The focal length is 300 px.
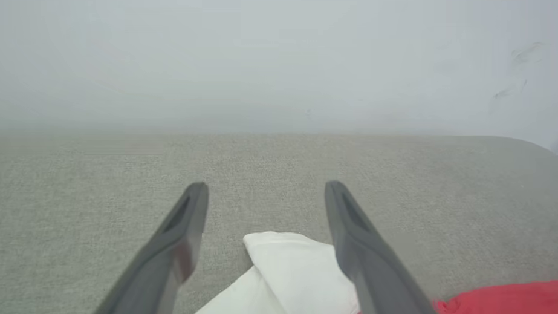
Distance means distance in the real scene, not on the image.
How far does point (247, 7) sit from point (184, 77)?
0.14 meters

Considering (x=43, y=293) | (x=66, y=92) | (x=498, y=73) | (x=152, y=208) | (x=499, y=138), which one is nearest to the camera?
(x=43, y=293)

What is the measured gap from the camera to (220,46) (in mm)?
462

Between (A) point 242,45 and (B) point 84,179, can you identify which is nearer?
(B) point 84,179

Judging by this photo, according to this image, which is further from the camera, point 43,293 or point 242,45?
point 242,45

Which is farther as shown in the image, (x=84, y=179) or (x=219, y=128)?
(x=219, y=128)

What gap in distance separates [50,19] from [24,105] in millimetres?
146

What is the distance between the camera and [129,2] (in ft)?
1.29

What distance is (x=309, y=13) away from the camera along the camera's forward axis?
0.47 m

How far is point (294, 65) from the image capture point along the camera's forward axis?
1.694ft

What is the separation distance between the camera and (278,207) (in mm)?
289

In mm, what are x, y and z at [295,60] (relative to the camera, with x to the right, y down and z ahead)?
(26, -163, 510)

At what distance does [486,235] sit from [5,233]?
1.468 feet

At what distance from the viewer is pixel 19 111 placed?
443mm

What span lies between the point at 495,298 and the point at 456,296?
0.04m

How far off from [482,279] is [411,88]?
0.44 m

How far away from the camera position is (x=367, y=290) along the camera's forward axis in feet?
0.23

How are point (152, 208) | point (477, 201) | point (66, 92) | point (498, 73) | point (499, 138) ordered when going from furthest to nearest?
point (498, 73) → point (499, 138) → point (66, 92) → point (477, 201) → point (152, 208)

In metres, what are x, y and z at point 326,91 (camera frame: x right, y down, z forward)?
(0.089, -0.125, 0.568)

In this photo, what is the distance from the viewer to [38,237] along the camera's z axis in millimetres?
222

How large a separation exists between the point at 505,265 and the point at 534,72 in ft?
2.02

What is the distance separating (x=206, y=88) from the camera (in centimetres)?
49.9

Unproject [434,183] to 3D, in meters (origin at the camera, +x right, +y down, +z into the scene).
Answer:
(0.196, 0.033, 0.373)
